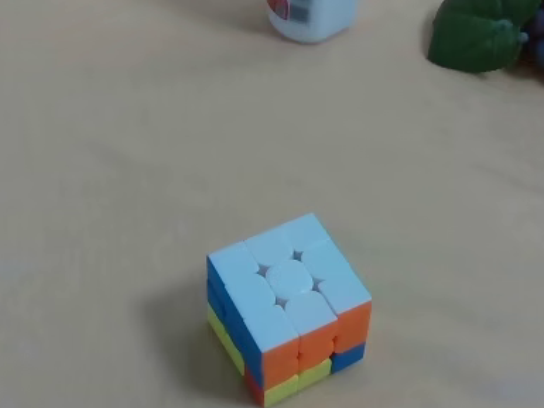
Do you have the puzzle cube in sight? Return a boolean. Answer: true
